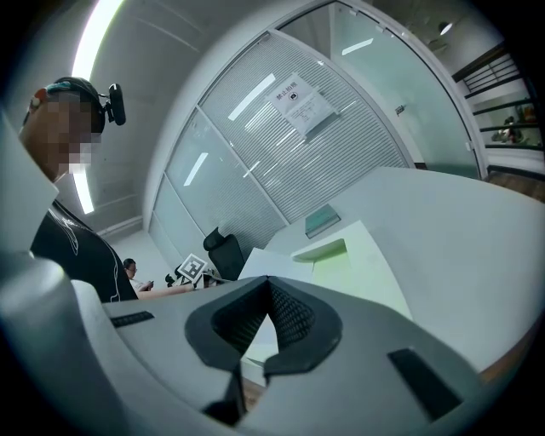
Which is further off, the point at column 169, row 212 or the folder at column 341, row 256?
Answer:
the point at column 169, row 212
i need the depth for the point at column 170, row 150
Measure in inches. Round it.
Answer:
56 in
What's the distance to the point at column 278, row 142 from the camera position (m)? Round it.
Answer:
0.98 m
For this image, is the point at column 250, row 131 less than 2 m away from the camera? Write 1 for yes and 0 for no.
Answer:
1
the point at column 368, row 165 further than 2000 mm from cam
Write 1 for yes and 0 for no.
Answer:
0
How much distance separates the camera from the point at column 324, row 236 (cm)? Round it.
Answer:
52 cm
